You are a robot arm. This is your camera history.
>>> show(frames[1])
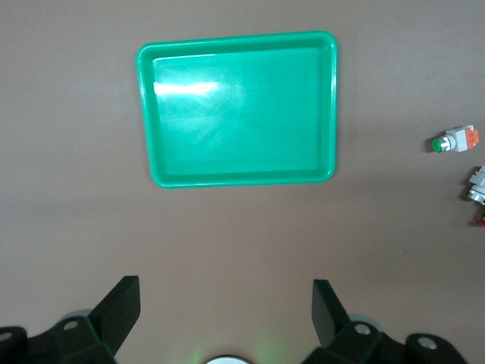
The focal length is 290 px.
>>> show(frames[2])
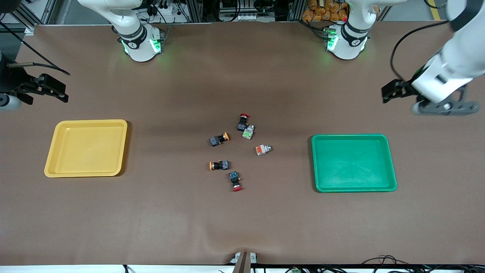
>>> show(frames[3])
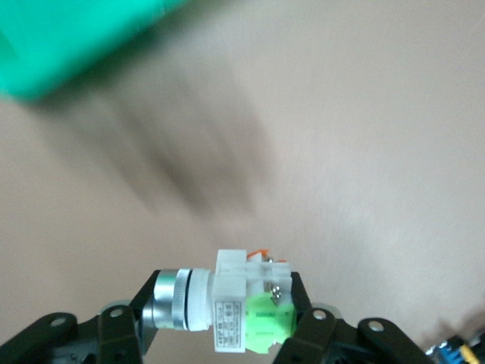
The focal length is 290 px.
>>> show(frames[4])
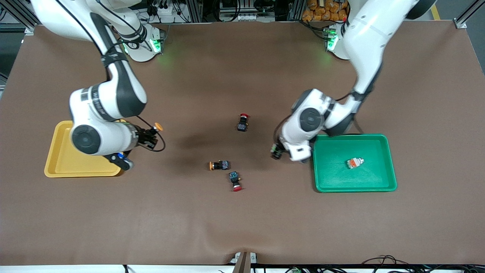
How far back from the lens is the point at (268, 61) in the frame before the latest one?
18.1 cm
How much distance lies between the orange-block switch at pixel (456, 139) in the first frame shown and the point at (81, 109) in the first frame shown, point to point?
67.4 cm
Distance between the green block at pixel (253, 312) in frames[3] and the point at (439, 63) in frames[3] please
18.4 cm
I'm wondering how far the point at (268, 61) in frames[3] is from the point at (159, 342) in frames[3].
24.4 cm
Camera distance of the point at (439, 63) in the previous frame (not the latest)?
18.1 cm
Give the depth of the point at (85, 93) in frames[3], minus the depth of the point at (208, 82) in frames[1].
-33.3 cm
